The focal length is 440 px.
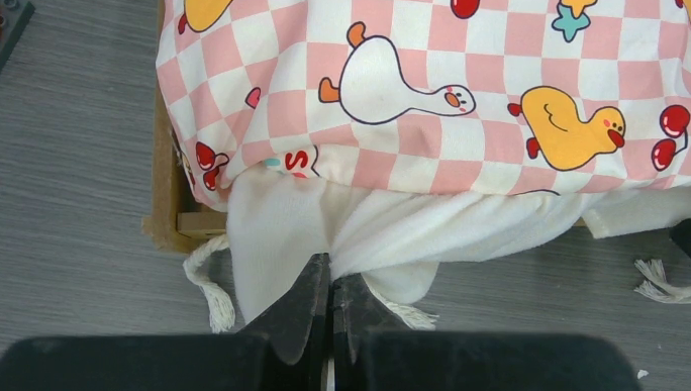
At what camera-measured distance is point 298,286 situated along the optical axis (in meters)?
0.111

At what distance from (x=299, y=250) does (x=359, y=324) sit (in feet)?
0.239

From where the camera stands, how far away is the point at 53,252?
29.5 centimetres

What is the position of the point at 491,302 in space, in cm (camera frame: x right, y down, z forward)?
(11.3, 8.3, 33.7)

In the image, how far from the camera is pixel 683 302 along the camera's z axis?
34.8cm

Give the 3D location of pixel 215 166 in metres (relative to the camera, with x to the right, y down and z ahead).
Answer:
(-0.052, -0.012, 0.173)

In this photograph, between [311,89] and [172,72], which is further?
[172,72]

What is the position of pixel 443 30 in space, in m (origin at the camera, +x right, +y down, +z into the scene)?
(0.036, -0.061, 0.164)

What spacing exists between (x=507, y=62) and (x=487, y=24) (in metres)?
0.016

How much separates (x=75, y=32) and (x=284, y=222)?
27.7 centimetres

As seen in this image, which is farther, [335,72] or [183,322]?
[183,322]

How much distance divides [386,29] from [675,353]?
1.218 feet

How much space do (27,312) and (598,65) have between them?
358mm

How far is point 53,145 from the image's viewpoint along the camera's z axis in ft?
1.006

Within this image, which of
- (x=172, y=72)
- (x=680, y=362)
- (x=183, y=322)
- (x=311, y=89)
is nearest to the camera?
(x=311, y=89)

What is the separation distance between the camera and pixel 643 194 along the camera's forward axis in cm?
22.2

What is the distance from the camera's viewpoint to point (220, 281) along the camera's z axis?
0.309m

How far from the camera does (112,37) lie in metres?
0.327

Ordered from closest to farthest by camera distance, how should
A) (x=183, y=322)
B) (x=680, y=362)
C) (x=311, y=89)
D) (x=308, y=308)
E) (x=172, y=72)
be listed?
1. (x=308, y=308)
2. (x=311, y=89)
3. (x=172, y=72)
4. (x=183, y=322)
5. (x=680, y=362)

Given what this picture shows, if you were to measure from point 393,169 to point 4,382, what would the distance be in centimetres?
13.2

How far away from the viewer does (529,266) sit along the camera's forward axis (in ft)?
1.138

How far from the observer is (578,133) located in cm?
16.8
